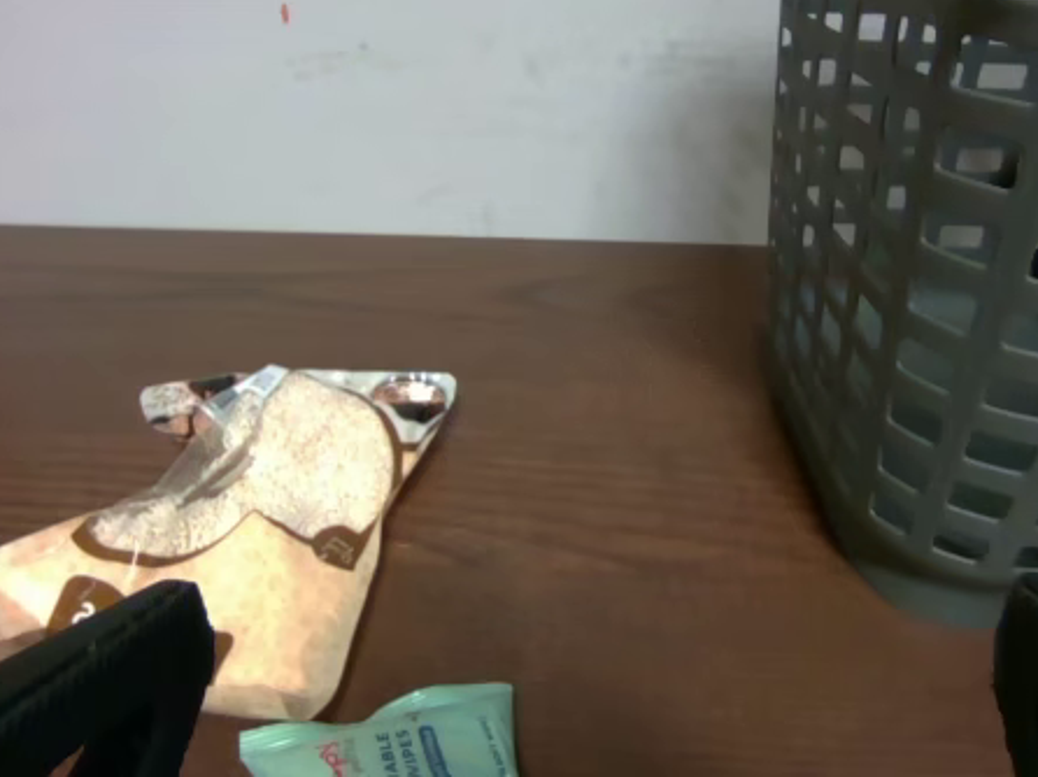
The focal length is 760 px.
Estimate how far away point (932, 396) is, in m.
0.24
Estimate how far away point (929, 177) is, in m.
0.21
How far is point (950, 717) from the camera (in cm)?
26.7
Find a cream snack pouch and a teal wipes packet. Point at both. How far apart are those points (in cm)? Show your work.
Cream snack pouch: pixel (252, 522), depth ≈ 31.0 cm
Teal wipes packet: pixel (438, 733), depth ≈ 22.6 cm
Offset across the image ≈ 10.2 cm
Depth offset = 31.0 − 22.6 = 8.4 cm
Total distance = √(offset across the image² + depth offset²) = √(10.2² + 8.4²) = 13.2 cm
